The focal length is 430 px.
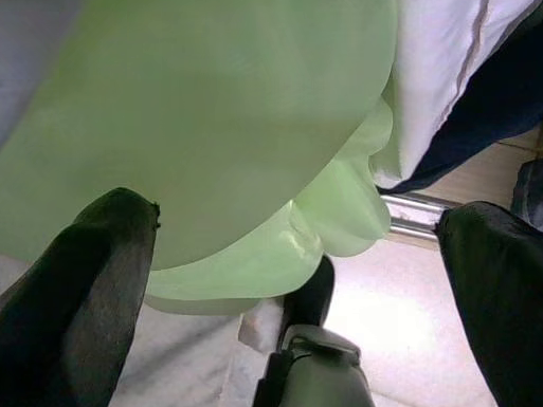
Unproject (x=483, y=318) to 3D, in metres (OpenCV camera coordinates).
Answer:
(0.040, 0.022, 0.084)

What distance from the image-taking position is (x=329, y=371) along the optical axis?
305mm

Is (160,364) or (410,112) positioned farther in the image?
(160,364)

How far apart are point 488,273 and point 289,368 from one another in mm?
263

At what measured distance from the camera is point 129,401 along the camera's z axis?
0.682 meters

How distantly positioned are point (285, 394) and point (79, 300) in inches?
10.46

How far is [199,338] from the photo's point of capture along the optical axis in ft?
2.224

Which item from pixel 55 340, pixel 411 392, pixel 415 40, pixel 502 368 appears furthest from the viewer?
pixel 411 392

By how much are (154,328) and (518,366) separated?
66.5 cm

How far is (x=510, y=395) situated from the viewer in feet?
0.250

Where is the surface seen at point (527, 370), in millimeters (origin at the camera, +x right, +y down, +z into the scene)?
(41, 27, 71)

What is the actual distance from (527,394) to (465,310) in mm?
23

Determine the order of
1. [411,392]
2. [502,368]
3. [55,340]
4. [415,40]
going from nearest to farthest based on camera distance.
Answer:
[55,340] < [502,368] < [415,40] < [411,392]

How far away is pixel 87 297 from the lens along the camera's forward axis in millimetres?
62

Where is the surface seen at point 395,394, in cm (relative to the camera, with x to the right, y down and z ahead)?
(18.6, 28.9, 66.4)

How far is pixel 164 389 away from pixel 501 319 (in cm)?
69.3

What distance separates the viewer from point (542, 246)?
74 mm

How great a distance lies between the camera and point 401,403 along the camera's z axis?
66.5 cm

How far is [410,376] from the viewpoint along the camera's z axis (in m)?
0.662

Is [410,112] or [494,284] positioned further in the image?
[410,112]

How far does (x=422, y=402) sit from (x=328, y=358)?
430mm

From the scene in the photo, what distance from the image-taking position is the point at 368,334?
65.5 centimetres

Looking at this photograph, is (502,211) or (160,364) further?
(160,364)
